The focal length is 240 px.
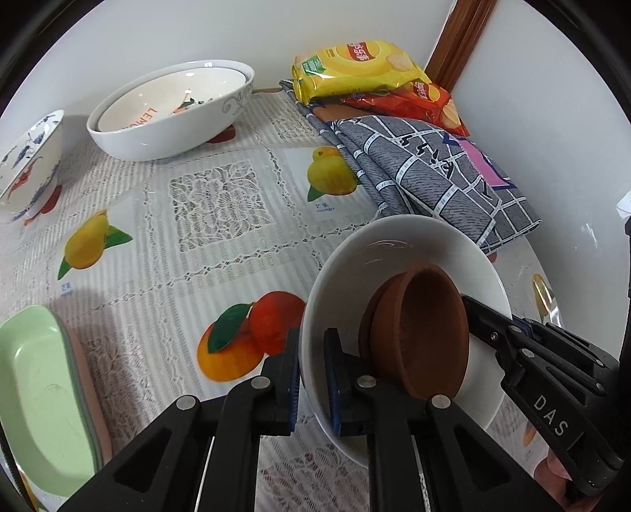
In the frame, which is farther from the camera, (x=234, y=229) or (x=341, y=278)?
(x=234, y=229)

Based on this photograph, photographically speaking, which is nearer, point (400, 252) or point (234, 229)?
point (400, 252)

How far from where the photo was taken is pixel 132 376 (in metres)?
0.121

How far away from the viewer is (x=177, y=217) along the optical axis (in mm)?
175

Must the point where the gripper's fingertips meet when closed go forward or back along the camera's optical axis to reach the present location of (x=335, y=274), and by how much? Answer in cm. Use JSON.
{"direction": "back", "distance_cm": 3.1}

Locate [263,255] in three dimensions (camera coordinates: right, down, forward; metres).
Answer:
(-0.035, -0.014, 0.177)

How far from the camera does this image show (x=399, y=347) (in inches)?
3.22

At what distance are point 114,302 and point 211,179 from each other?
0.441 ft

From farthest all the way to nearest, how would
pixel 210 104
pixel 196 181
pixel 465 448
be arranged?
pixel 196 181 → pixel 210 104 → pixel 465 448

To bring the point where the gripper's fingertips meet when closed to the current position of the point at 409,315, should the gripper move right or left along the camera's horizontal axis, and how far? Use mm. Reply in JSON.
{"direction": "right", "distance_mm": 51}

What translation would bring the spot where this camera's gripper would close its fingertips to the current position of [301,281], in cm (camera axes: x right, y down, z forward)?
(-0.7, -3.0, 4.3)

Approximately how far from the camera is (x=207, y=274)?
162 millimetres

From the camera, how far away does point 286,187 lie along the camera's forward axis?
20.8cm

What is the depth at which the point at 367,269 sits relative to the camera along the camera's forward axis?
0.387 ft

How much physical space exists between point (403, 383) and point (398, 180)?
0.164m

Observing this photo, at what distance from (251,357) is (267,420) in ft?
0.279

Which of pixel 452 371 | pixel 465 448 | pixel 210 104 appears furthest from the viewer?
pixel 210 104

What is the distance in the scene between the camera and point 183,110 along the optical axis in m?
0.225

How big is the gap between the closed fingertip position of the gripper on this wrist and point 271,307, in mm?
43

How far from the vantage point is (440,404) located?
0.063 meters

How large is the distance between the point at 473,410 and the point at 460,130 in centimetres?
37.0

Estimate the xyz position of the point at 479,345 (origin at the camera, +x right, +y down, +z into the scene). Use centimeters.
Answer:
(9.9, 4.2, 11.4)

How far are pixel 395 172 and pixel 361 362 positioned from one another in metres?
0.160

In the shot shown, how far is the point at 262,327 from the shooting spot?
0.155 metres

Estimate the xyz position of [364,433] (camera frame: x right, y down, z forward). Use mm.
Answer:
(17, 51, 64)

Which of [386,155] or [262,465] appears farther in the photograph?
[386,155]

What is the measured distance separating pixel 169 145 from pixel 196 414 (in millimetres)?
211
